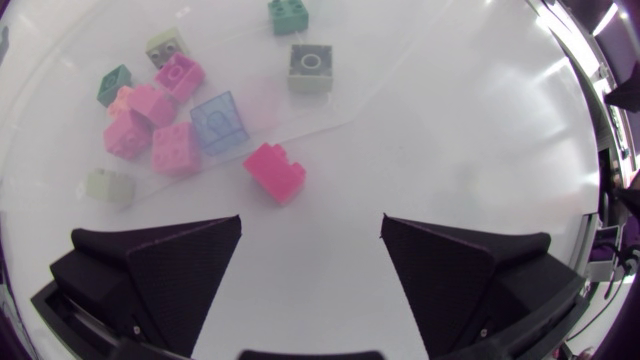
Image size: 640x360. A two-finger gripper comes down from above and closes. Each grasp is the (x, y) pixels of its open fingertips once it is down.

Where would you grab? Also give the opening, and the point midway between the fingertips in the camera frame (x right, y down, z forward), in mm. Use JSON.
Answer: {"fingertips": [[255, 201], [304, 152]], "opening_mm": 46, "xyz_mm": [-20, 9, 145]}

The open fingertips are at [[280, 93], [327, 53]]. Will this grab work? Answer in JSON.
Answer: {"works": true}

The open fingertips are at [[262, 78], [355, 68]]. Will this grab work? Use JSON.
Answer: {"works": true}

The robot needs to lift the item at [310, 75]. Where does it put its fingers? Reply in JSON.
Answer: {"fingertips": [[275, 74], [344, 76]]}

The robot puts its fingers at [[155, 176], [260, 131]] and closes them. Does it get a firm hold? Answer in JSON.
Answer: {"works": true}

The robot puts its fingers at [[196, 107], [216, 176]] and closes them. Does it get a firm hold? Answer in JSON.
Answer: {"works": true}

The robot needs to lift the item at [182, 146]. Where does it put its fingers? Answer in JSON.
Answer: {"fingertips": [[181, 195], [217, 93]]}

